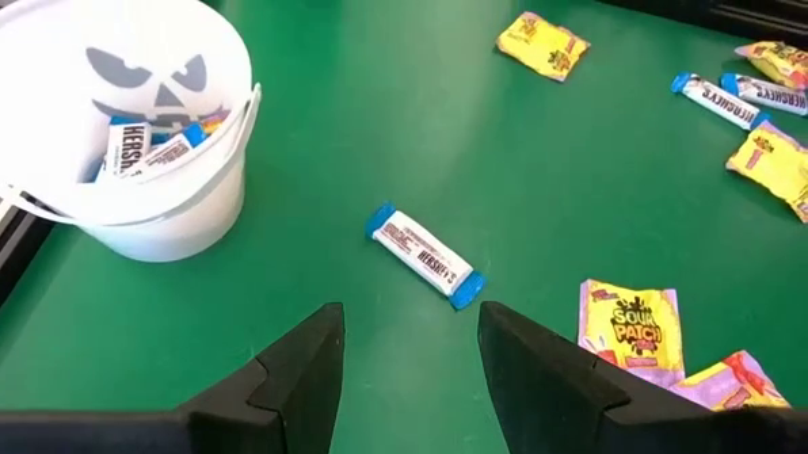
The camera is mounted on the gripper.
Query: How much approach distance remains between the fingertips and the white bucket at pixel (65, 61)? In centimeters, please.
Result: 19.4
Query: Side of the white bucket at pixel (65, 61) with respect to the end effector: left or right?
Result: left
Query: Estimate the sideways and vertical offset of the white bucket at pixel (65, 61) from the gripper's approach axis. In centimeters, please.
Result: left 20.3, then up 7.2
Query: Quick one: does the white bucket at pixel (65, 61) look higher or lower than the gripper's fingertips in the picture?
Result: higher
